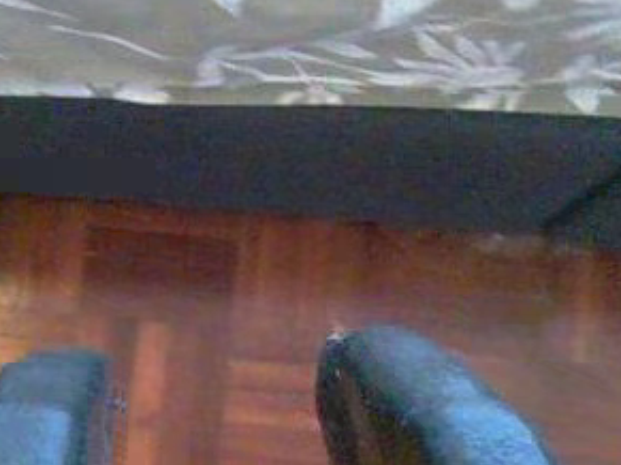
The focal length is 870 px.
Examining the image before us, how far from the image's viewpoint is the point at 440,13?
451 millimetres

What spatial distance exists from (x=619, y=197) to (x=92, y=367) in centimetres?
64.3

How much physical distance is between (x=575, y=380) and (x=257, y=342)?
274 mm

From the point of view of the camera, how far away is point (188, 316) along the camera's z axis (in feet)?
2.366

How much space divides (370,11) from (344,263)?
33.5 centimetres

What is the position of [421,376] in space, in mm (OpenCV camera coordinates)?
(10, 14, 81)

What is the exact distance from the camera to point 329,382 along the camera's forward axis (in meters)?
0.102

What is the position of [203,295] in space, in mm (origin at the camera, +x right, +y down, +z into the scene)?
(-92, 54, 727)

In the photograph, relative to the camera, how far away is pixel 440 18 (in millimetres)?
455

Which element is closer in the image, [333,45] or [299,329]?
[333,45]

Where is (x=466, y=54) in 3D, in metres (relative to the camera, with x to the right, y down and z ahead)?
(0.081, -0.093, 0.485)

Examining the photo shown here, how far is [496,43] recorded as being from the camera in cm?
47.6

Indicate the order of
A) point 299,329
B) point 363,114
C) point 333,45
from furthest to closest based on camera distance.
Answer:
point 299,329, point 363,114, point 333,45

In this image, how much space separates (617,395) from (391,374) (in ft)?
2.409

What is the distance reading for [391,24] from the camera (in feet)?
1.498

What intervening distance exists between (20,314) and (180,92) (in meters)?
0.296

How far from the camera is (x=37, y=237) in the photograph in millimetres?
725

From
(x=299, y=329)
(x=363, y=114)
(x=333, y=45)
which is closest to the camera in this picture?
(x=333, y=45)

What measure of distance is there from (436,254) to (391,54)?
0.316 meters

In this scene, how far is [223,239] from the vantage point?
74.2 centimetres

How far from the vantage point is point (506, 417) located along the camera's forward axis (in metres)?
0.074
